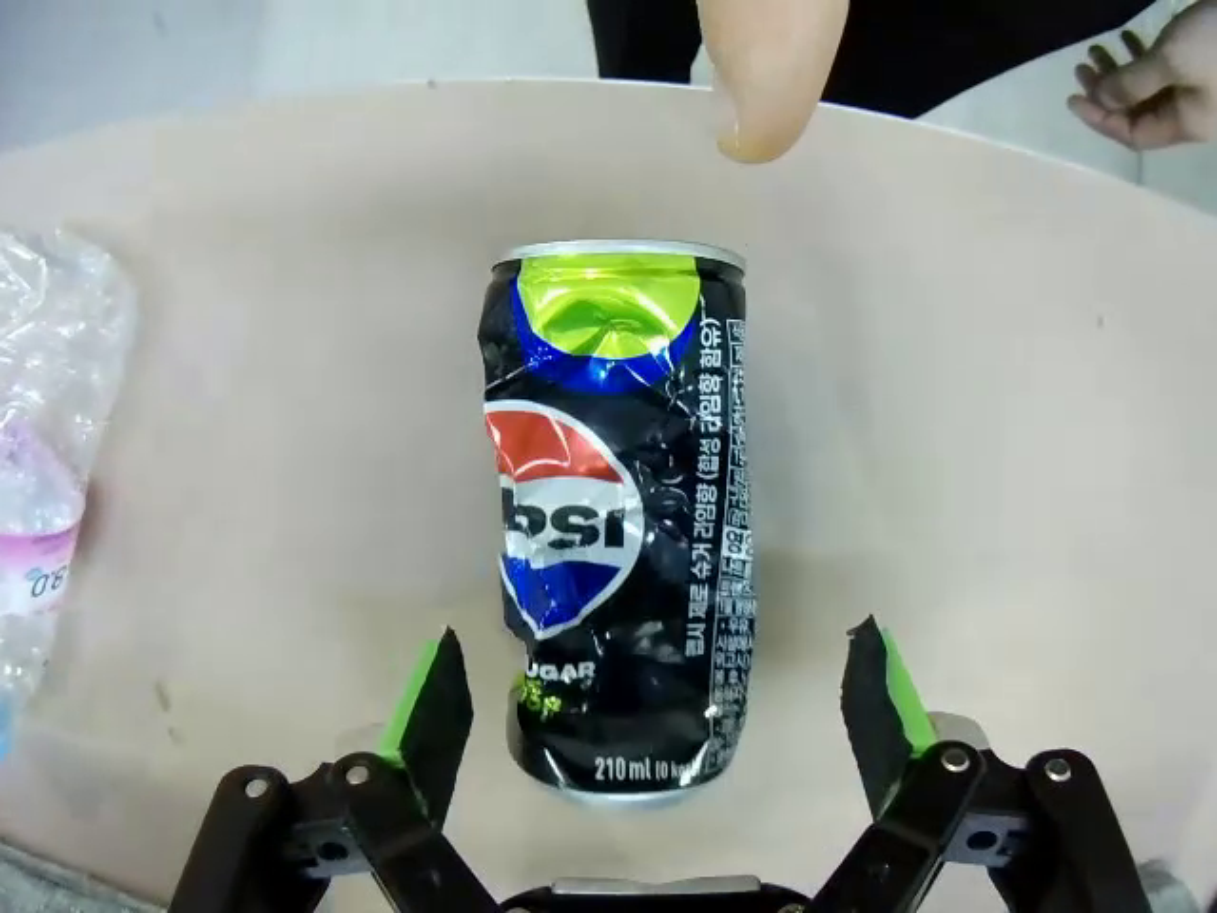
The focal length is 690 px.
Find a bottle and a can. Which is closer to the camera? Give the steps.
Bottle: at (65, 293), depth ≈ 14.6 cm
Can: at (611, 341), depth ≈ 11.3 cm
Compare the depths: 11.3 < 14.6
Closer to the camera: can
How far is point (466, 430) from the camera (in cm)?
16.1
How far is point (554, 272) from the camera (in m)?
0.112
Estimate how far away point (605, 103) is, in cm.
14.9
